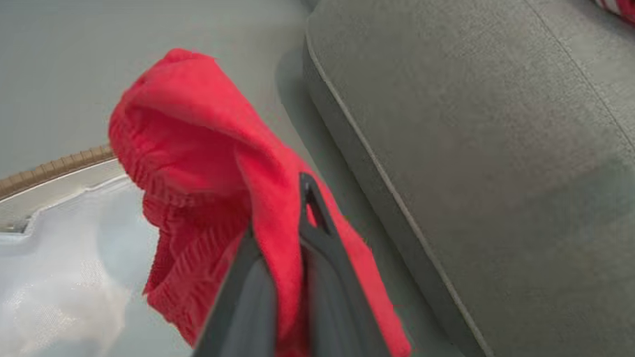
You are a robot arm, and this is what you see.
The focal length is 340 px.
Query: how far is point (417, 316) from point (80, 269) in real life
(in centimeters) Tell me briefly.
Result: The Euclidean distance from point (80, 269) to point (417, 316) measures 44.3 centimeters.
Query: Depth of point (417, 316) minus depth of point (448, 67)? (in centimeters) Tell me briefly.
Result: From the viewpoint, point (417, 316) is farther than point (448, 67) by approximately 18.4 centimeters.
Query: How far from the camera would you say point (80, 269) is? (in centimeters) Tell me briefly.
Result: Point (80, 269) sits 27.4 centimeters from the camera.
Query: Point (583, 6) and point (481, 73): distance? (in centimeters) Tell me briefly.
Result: The distance from point (583, 6) to point (481, 73) is 10.5 centimeters.
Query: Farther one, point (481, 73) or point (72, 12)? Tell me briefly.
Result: Between point (481, 73) and point (72, 12), the greater distance from the camera belongs to point (72, 12).
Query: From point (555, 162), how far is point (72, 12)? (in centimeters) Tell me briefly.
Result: Going straight from point (555, 162) to point (72, 12) covers 57.7 centimeters.
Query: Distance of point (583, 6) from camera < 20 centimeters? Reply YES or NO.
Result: NO
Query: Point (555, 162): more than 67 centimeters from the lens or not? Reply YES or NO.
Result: NO
